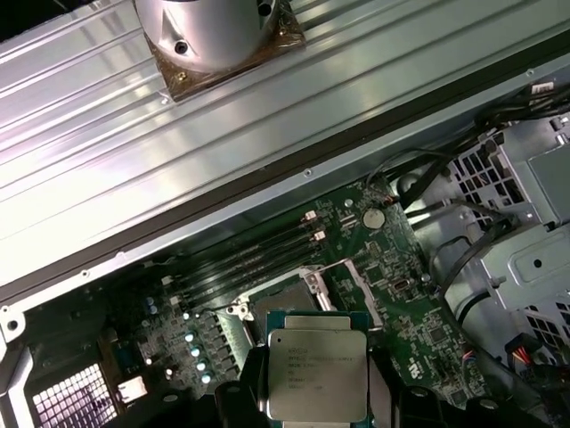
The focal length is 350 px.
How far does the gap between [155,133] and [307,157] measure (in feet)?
0.820

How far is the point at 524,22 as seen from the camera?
374mm

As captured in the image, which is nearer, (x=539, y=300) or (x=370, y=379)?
(x=370, y=379)

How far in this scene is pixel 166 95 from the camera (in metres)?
0.387

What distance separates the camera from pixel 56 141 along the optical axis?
391mm

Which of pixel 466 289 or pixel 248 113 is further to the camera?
pixel 248 113

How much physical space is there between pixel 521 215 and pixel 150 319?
0.337 meters

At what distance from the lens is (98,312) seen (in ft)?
0.950

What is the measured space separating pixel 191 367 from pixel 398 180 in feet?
0.904

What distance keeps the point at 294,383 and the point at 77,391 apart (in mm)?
215

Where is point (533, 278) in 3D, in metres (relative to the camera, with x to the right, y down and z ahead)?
(0.179, 0.041, 0.250)

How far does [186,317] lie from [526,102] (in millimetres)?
332

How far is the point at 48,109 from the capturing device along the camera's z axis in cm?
39.6

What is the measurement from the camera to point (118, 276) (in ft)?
0.942

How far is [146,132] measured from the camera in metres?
0.385

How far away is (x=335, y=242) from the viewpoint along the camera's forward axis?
34.0 cm

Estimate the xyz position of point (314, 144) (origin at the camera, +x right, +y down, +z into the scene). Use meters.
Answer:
(0.018, -0.042, 0.197)

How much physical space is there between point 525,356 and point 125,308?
14.08 inches

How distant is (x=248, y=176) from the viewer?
0.648 ft

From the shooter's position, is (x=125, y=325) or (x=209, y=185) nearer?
(x=125, y=325)

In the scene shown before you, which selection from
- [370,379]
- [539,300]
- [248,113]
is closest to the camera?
[370,379]

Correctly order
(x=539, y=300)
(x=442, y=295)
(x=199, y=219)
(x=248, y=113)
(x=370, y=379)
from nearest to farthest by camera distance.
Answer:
(x=370, y=379)
(x=199, y=219)
(x=539, y=300)
(x=442, y=295)
(x=248, y=113)

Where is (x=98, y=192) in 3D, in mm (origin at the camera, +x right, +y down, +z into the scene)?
(-201, -31, 382)
